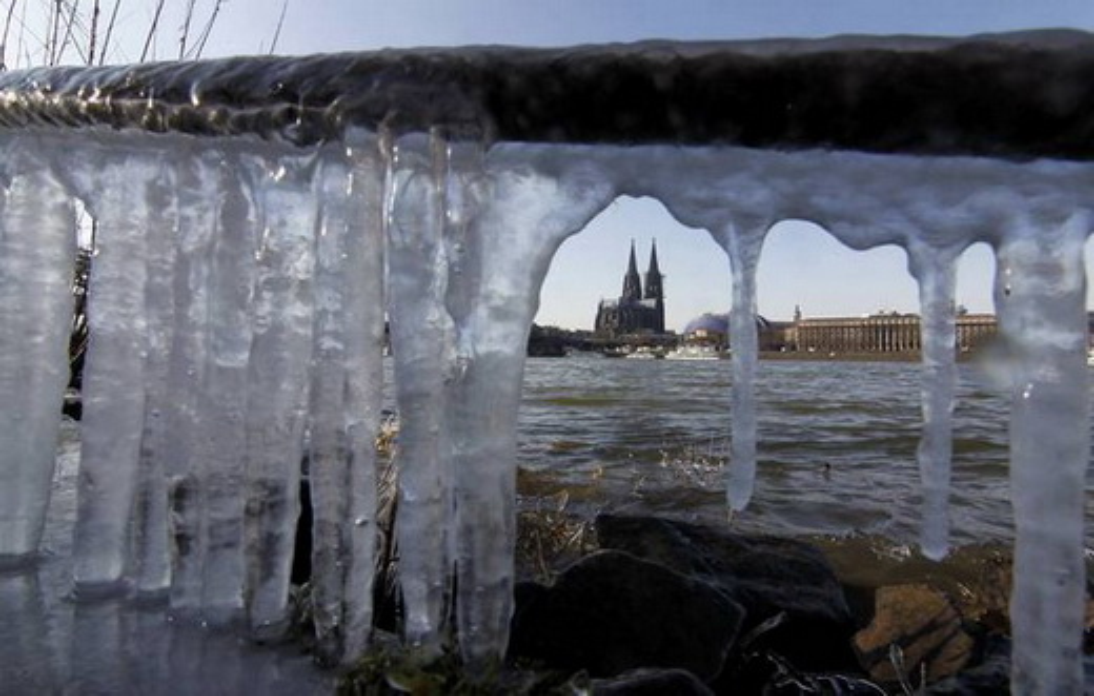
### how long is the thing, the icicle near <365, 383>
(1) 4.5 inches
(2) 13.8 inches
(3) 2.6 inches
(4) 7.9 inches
(2)

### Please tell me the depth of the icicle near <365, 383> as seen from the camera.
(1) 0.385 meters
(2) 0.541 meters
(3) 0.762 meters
(3)

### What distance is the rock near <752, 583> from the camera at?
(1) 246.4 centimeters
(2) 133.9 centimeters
(2)

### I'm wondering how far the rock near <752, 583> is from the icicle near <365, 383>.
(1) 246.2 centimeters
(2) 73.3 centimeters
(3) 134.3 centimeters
(2)

